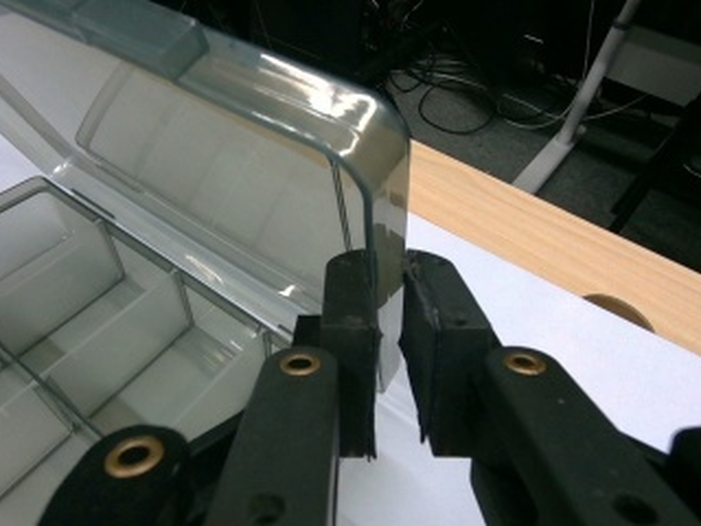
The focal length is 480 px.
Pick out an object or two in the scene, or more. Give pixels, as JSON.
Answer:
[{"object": "lid", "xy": [244, 154]}]

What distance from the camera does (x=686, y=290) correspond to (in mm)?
309

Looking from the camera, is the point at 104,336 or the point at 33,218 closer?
the point at 104,336

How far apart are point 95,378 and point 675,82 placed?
150.0cm

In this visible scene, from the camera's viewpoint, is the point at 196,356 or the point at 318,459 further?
the point at 196,356

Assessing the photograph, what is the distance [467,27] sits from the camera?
161.5cm

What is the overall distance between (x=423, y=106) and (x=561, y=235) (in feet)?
4.52

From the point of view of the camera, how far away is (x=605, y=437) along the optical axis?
5.4 cm

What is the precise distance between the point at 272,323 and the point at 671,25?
1521 mm

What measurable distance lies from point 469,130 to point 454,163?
4.117 feet

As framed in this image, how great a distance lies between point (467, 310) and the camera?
0.08 meters

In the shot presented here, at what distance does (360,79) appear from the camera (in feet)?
5.01

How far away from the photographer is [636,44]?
123.8 cm

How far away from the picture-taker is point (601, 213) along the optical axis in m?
1.34

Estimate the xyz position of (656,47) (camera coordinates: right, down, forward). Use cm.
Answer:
(78.4, -55.5, 122.2)

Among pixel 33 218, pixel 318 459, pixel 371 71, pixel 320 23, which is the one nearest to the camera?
pixel 318 459

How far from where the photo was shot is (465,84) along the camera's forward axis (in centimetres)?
171.6

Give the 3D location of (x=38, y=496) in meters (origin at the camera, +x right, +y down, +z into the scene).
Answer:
(-0.117, 0.087, 0.175)
